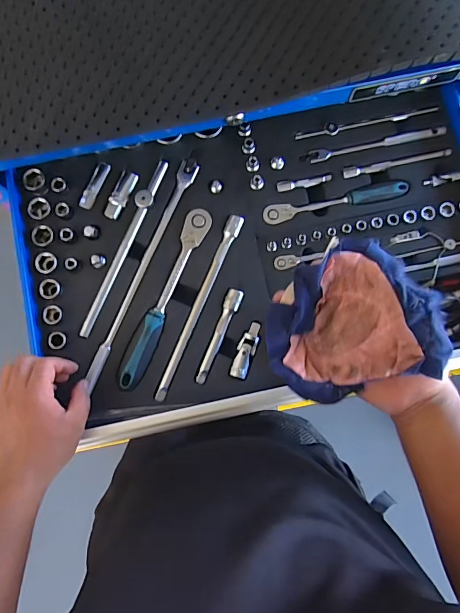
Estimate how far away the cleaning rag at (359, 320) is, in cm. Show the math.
Edges: (266, 346), (453, 347)
Physical span ~ 17.3 cm
Apparent span = sqrt((453 - 266)**2 + (347 - 346)**2) = 187 px
Focal length ~ 400 px
Depth = focal length * physical span / apparent span = 400 * 17.3 / 187 = 37.0 cm
